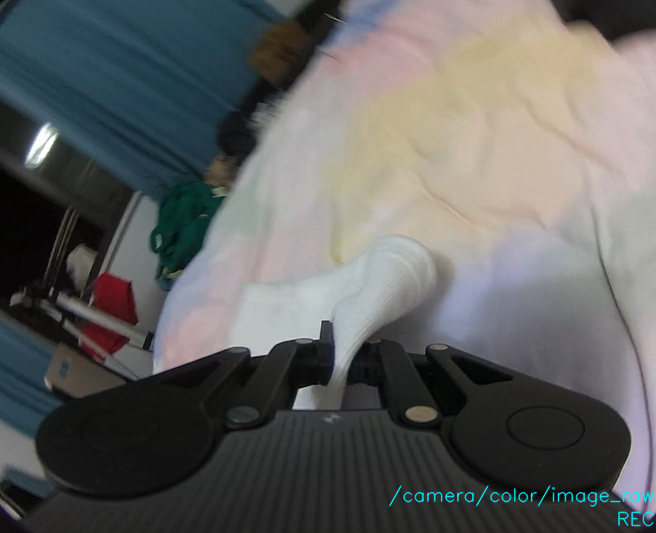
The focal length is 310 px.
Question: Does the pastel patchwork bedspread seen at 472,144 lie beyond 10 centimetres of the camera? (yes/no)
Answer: Yes

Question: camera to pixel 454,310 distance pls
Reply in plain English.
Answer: Looking through the camera, pixel 454,310 is about 17.8 centimetres away.

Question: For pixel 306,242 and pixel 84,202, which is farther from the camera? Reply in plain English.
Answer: Between pixel 306,242 and pixel 84,202, the object deeper in the scene is pixel 84,202.

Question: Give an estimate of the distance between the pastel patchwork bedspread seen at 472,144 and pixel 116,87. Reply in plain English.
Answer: The Euclidean distance from the pastel patchwork bedspread seen at 472,144 to pixel 116,87 measures 165.7 centimetres.

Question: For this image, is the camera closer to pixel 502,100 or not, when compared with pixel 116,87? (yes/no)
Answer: Yes

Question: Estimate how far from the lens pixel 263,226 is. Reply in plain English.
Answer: In this image, the depth of pixel 263,226 is roughly 40.2 centimetres.

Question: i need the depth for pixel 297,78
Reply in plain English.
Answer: Relative to the camera, pixel 297,78 sits at a depth of 86.1 centimetres.

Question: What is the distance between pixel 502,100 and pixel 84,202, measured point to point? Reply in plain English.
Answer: Measured point to point, pixel 502,100 and pixel 84,202 are 197.0 centimetres apart.

